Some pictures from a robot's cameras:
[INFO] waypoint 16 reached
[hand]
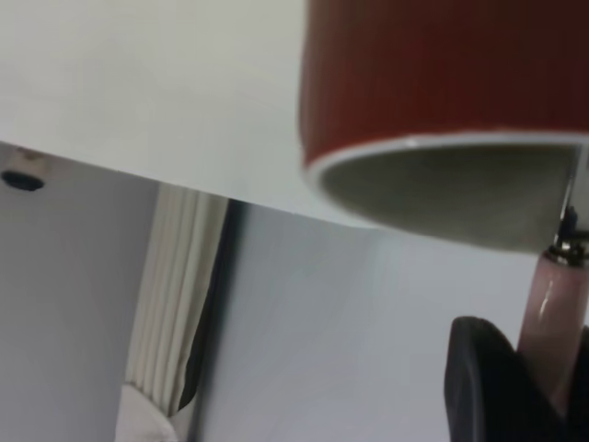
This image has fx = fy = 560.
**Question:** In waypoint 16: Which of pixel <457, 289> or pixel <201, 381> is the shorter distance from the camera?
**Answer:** pixel <457, 289>

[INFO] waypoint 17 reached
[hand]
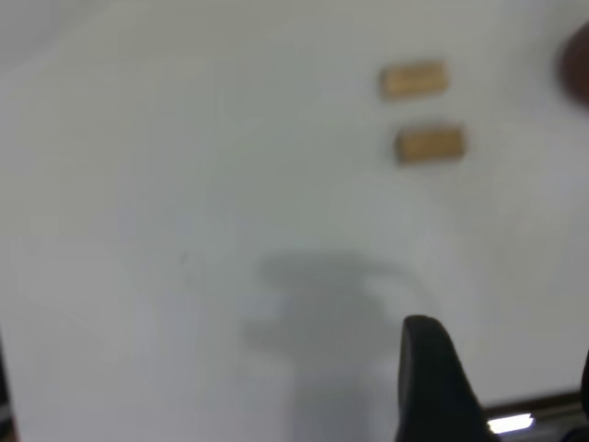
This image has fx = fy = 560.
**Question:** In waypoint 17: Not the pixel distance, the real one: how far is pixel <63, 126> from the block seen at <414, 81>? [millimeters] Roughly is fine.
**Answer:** around 389mm

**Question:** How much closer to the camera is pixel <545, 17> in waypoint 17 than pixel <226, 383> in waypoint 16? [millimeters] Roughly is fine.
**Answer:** 417mm

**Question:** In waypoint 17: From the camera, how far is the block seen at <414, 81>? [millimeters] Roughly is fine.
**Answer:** around 587mm

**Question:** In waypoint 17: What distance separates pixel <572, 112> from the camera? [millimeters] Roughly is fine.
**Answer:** around 578mm

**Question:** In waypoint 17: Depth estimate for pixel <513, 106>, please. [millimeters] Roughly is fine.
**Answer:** around 585mm

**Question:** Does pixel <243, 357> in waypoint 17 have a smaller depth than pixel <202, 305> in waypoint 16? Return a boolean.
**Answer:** true

